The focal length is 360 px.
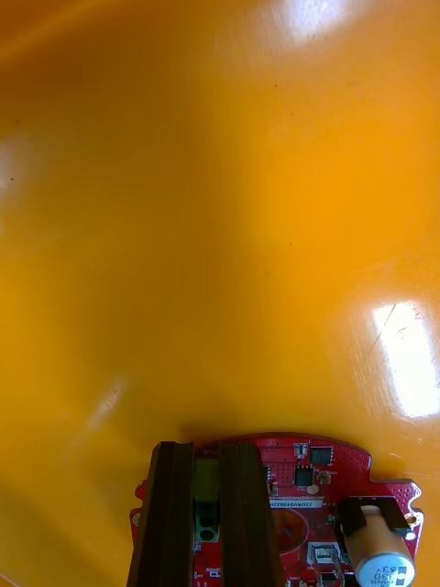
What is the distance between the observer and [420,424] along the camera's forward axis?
4.01 inches

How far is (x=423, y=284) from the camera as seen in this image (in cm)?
8.1

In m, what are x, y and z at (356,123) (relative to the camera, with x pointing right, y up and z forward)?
(0.027, 0.030, 0.066)

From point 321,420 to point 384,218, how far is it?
59 millimetres

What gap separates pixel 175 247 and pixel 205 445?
6.3 centimetres

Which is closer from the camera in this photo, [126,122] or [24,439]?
[126,122]

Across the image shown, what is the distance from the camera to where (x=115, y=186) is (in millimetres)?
72

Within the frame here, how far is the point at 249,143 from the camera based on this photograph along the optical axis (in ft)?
0.223

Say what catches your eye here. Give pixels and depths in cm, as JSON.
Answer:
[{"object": "red circuit board", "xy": [312, 481], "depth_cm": 10.8}]

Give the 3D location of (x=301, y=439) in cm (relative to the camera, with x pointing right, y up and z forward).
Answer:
(2.6, -4.5, 10.3)

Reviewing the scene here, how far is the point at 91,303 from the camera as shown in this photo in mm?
85

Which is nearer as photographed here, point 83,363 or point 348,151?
point 348,151

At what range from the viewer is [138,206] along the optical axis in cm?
7.4

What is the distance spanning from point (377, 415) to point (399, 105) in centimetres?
7.9

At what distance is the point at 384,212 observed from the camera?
7.4cm

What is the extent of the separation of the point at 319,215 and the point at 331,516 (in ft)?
0.318

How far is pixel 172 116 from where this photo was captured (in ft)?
0.217
